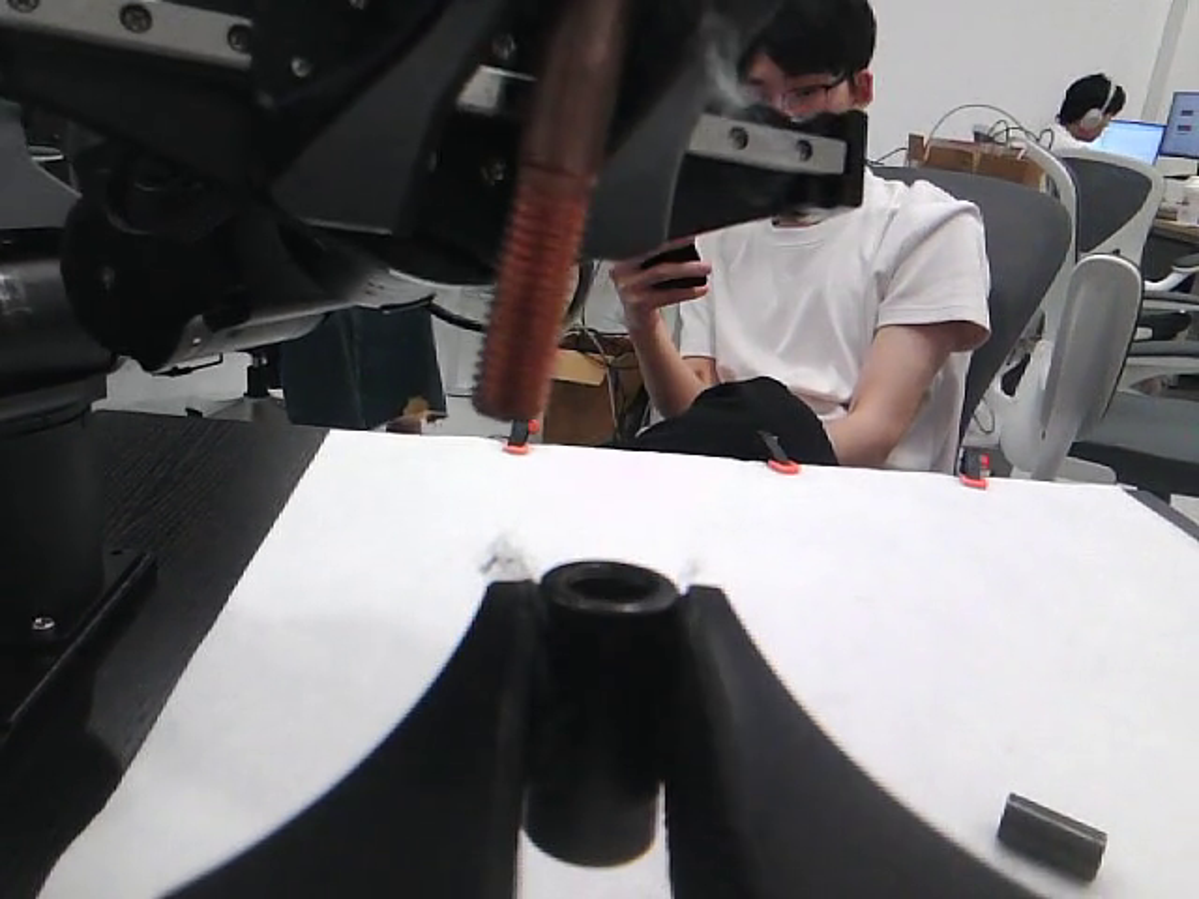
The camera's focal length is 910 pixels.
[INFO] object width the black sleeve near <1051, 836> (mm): 20
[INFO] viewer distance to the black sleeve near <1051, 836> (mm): 323
